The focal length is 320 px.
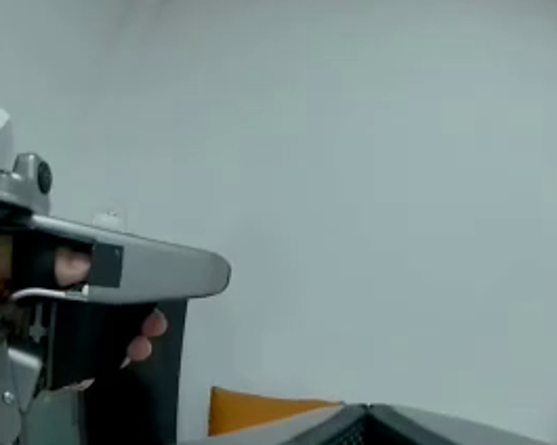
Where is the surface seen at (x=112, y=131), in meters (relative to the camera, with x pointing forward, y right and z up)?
(1.349, -0.718, 0.384)

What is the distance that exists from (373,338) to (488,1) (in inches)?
54.28

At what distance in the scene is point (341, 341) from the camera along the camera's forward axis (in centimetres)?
89.1

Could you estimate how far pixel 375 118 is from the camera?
1.00m

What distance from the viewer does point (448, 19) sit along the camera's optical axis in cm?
98.9

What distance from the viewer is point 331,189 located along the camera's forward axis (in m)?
0.99

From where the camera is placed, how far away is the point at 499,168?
0.83 meters

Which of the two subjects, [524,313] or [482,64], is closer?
[524,313]

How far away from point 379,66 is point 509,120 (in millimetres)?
497

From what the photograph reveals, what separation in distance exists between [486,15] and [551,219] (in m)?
0.85

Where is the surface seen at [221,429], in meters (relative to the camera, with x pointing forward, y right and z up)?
(0.795, -0.181, -0.554)

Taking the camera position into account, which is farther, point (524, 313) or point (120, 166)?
point (120, 166)

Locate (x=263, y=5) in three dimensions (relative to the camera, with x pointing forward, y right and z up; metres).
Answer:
(1.260, -0.107, 0.926)

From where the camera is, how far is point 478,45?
93.2 centimetres

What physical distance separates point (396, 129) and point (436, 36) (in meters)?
0.43

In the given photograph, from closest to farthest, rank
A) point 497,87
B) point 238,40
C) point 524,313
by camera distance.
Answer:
point 524,313 → point 497,87 → point 238,40

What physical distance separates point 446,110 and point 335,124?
0.38 m

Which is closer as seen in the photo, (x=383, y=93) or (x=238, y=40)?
(x=383, y=93)

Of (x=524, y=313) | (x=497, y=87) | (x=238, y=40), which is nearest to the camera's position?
(x=524, y=313)

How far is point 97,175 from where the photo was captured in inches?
52.03

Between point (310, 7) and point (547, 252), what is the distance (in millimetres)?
1289

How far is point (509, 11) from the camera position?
3.008 feet

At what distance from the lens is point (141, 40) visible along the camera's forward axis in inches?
56.06
